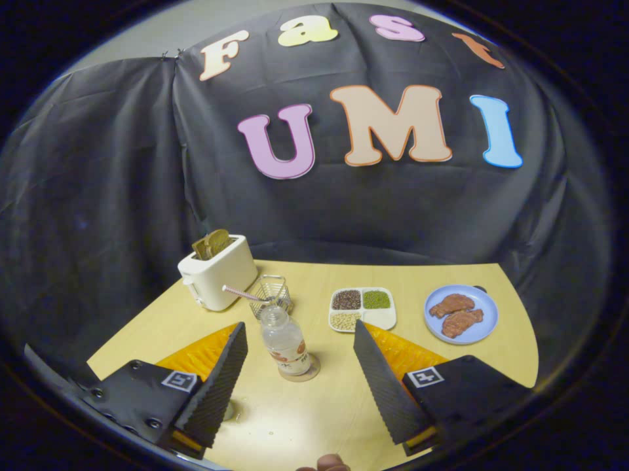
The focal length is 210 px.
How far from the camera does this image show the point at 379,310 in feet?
1.445

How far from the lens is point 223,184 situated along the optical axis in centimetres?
83.9

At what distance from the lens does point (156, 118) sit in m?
0.645

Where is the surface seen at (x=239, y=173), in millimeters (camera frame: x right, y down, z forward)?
(-293, -287, 784)

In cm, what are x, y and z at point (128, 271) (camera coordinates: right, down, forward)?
(-82.3, 17.7, 67.7)

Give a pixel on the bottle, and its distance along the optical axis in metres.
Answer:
(284,343), 0.249 metres

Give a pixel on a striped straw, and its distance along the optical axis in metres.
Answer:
(242, 293), 0.401 metres

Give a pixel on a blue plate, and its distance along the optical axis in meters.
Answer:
[462, 314], 0.363 meters

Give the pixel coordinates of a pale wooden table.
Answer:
(299, 418)

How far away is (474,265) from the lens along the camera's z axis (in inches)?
20.71

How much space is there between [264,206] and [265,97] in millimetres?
488

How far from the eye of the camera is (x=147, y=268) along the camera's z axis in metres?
0.769

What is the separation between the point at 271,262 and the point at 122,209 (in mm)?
709

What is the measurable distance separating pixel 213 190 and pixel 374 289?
808 millimetres

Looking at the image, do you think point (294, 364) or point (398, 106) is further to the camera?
point (398, 106)

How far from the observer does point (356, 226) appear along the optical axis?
73.5cm

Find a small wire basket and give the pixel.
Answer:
(273,294)

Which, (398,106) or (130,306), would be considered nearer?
(398,106)

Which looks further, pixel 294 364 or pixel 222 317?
pixel 222 317

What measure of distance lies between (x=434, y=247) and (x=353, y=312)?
0.423 metres

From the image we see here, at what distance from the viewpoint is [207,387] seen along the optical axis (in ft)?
0.193

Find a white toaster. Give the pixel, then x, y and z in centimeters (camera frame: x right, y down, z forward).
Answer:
(217, 271), at (-23.9, 10.2, 48.4)

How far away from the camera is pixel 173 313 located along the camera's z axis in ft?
1.639
